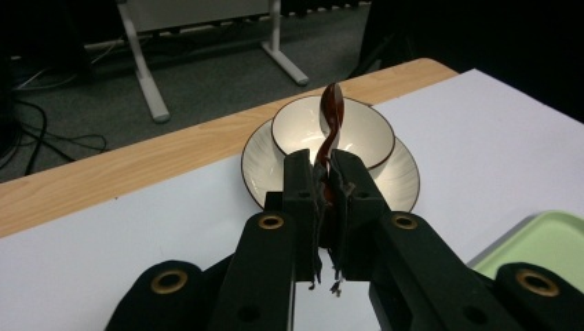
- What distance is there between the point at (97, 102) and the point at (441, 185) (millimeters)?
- Around 1598 millimeters.
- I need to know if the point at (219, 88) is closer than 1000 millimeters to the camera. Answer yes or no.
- No.
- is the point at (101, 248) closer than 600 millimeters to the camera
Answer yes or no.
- Yes.
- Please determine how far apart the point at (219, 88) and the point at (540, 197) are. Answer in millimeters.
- Around 1479 millimeters.
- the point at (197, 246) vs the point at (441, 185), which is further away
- The point at (441, 185).
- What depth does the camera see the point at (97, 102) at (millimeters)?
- Around 1437 millimeters.
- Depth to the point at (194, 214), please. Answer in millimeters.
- Around 290 millimeters.
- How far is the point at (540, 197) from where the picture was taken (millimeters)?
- Around 337 millimeters.
